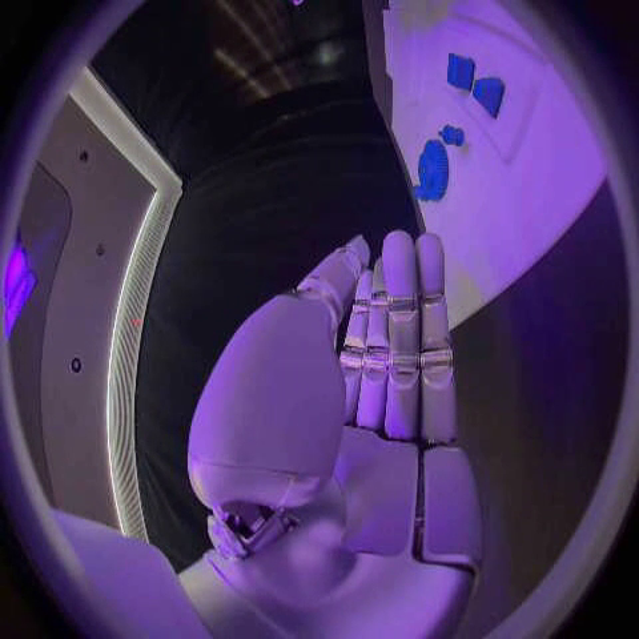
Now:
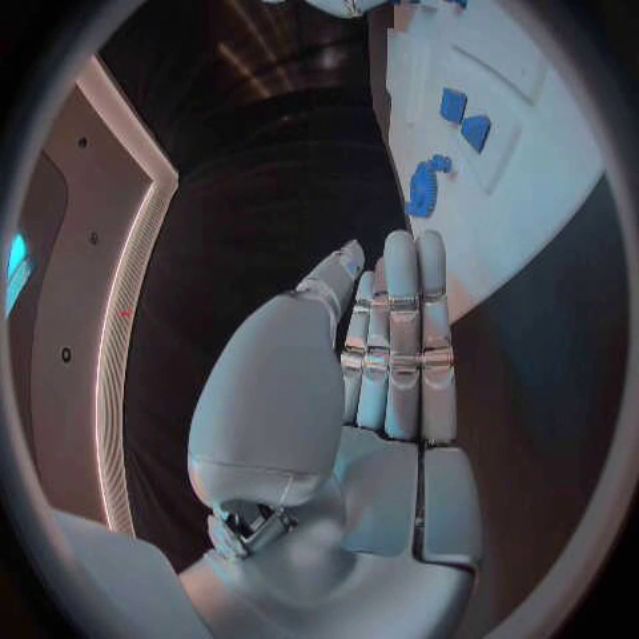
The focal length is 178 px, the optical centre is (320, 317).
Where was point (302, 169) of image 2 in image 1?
[305, 166]
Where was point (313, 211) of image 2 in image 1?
[318, 207]
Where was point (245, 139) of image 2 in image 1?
[246, 141]
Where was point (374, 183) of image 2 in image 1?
[379, 174]
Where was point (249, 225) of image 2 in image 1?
[253, 226]
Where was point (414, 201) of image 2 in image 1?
[424, 183]
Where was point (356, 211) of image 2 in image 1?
[361, 204]
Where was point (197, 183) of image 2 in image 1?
[200, 188]
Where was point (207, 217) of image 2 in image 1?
[211, 221]
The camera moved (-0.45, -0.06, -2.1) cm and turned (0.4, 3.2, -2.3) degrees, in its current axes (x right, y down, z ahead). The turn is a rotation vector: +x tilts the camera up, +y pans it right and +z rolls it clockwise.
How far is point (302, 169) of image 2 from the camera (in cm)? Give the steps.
In image 1: (305, 166)
Lens distortion: too large to triangulate
Estimated depth ≈ 86.0 cm
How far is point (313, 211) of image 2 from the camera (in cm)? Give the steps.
In image 1: (318, 207)
Lens distortion: too large to triangulate
Estimated depth ≈ 76.9 cm
